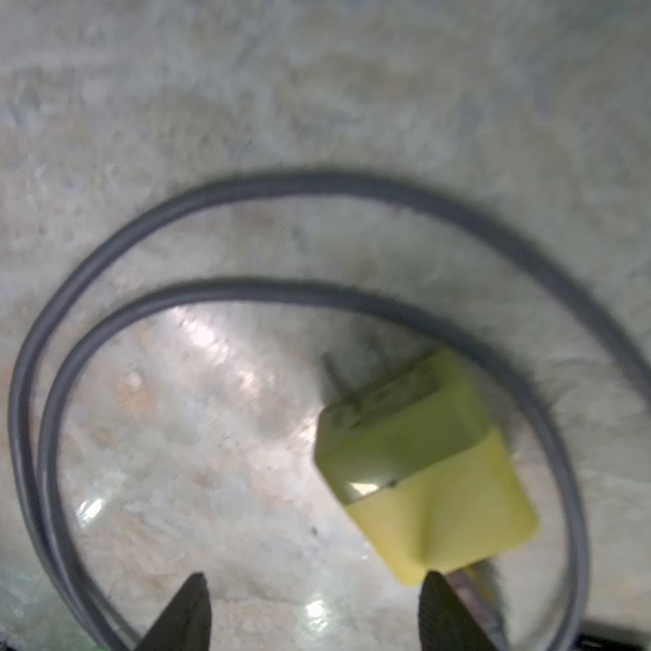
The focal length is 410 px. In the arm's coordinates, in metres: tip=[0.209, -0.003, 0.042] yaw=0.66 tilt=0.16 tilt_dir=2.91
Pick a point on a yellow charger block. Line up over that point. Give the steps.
Yellow charger block: at (412, 459)
Going straight down, the gripper lands at: (325, 486)
Error right in the picture ≈ 0.021 m
Error up in the picture ≈ 0.028 m
Picture right, in the arm's axes = (cos(yaw), sin(yaw)) = (cos(0.66), sin(0.66)) = (0.790, 0.613)
Picture up, in the arm's axes = (-sin(yaw), cos(yaw)) = (-0.613, 0.790)
Move = error right × picture right + error up × picture up = 0.021 × (0.790, 0.613) + 0.028 × (-0.613, 0.790) = (-0.001, 0.035) m
New position = tip + move = (0.209, -0.003) + (-0.001, 0.035) = (0.208, 0.032) m
Length of the move = √((-0.001)² + 0.035²) = 0.035 m
Lined up to begin with (within 0.02 m)? 0.035 ≥ 0.02, so no
